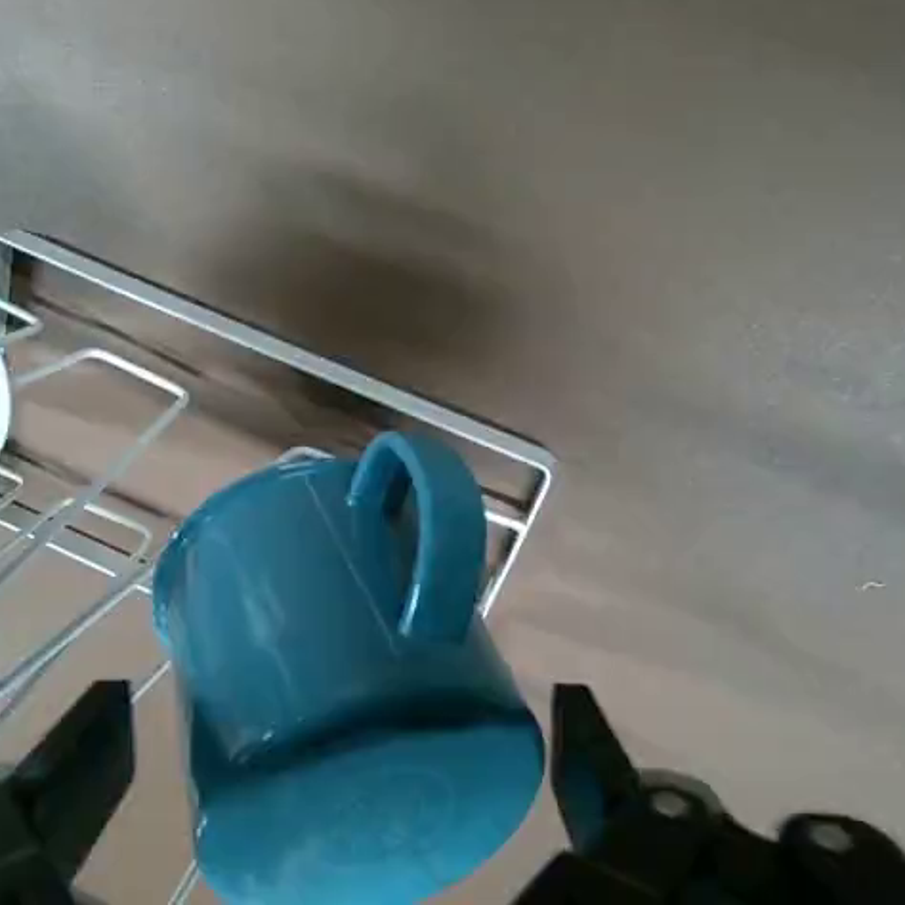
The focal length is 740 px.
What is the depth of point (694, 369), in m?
0.24
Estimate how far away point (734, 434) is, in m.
0.24
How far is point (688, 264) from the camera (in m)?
0.22
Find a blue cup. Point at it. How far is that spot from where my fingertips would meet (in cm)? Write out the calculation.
Where the fingertips would meet: at (346, 697), depth: about 15.6 cm
Blue cup: at (344, 686), depth: about 12.1 cm
Ahead = object depth - fingertip depth = 12.1 - 15.6 = -3.5 cm
Right of the fingertips: about 0.2 cm
Down from the fingertips: about -1.3 cm
Total distance = sqrt(ahead^2 + right^2 + down^2) = sqrt((-3.5)^2 + 0.2^2 + (-1.3)^2) = 3.7 cm
